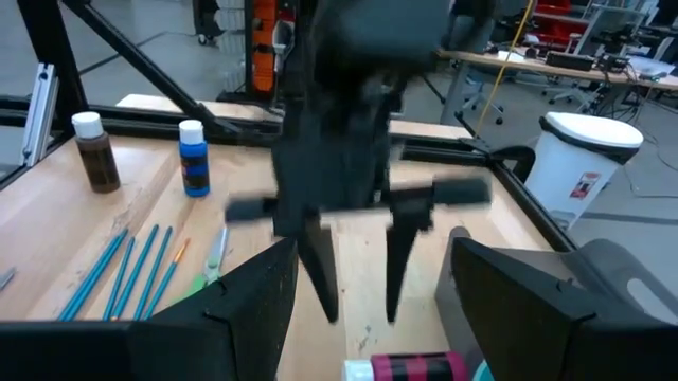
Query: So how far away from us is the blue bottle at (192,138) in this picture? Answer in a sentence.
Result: Seen from the camera, the blue bottle at (192,138) lies at a depth of 16.3 in.
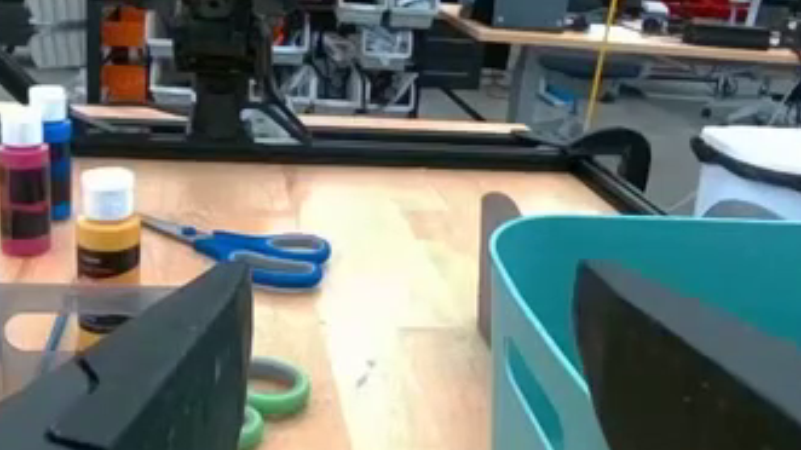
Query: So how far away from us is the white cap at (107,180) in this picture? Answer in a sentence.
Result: Seen from the camera, the white cap at (107,180) lies at a depth of 16.8 in.
